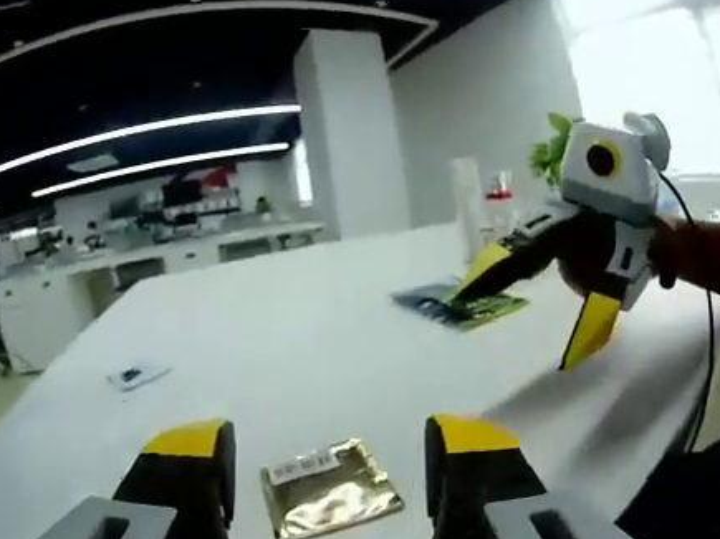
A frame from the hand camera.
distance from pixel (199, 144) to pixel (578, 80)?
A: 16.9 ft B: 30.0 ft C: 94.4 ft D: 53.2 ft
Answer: A
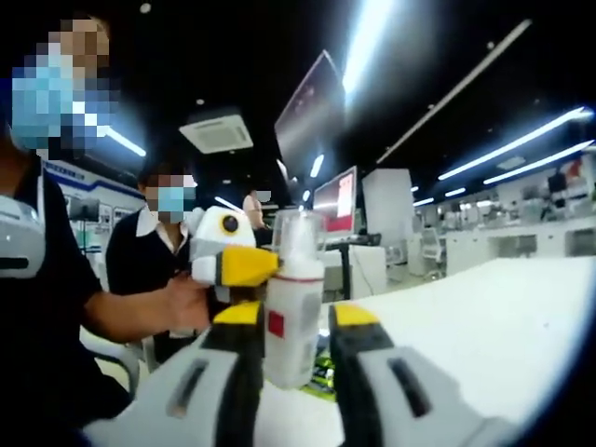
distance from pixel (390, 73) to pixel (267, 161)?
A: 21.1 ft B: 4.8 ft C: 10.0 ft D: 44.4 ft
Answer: C
